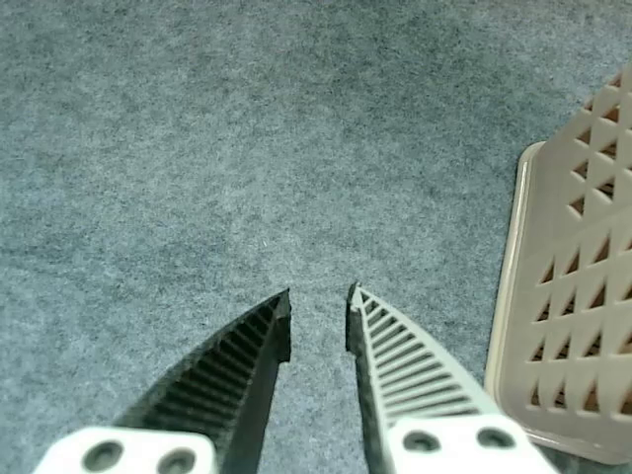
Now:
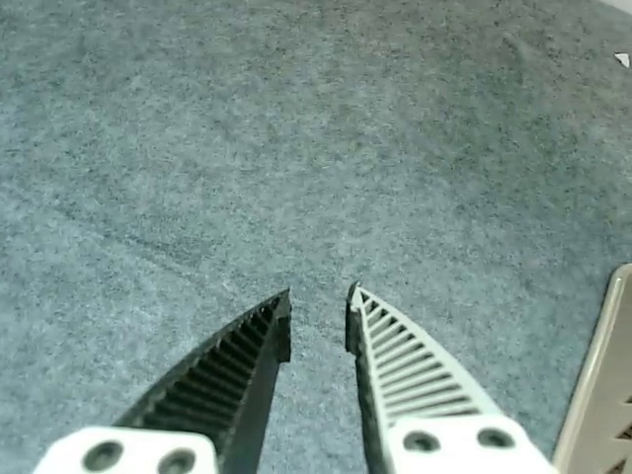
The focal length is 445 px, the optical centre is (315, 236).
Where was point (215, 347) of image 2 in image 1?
on the gripper
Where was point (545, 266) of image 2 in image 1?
[447, 168]
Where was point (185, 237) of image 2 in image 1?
[53, 234]
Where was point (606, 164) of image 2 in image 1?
[494, 48]
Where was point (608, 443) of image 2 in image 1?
[532, 330]
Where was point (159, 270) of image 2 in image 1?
[32, 275]
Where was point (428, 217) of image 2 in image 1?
[315, 149]
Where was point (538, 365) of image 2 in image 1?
[457, 271]
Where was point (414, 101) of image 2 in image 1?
[277, 30]
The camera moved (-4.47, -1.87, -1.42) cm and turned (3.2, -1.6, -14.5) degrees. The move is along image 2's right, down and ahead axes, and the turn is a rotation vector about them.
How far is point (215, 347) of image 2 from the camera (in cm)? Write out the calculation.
In image 1: it moves with the camera, so can't triangulate
Depth by eye ≈ 10.3 cm
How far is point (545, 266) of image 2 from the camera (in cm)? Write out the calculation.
In image 1: (447, 168)
Lens distortion: small
Corrected for the turn = (447, 168) rotated by (-3.2, 1.6, 14.5) degrees = (470, 229)
Disparity in x = 470 - 545 = -75 px
Pixels from centre = 470 - 315 = 155 px
Depth = (focal length × move right - pixels from centre × move ahead) / disparity = (445 × (-4.47) - 155 × (-1.42)) / (-75) = (-1989.15 - (-220.1)) / (-75) = -1769.05 / (-75) = 23.6 cm
